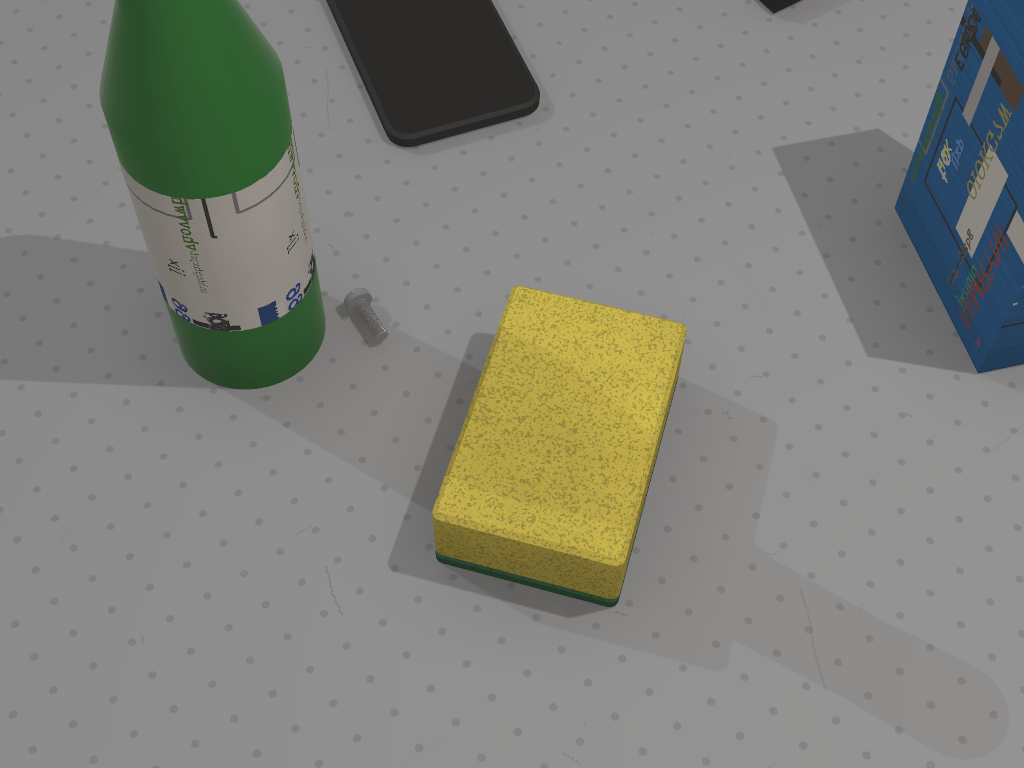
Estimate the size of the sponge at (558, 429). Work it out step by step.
Actual size ~ 11.1 cm
Edge pixels: (518, 583), (593, 302)
Size in pixels = sqrt((593 - 518)**2 + (583 - 302)**2) = 291 px
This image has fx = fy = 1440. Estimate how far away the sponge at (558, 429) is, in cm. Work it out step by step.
Depth = focal length * actual size / size in pixels = 1440 * 11.1 / 291 = 54.9 cm
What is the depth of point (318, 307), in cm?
56.6
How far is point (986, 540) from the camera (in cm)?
53.6
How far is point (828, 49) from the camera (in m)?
0.677
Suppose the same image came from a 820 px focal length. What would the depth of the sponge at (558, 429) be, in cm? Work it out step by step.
Depth = focal length * actual size / size in pixels = 820 * 11.1 / 291 = 31.3 cm
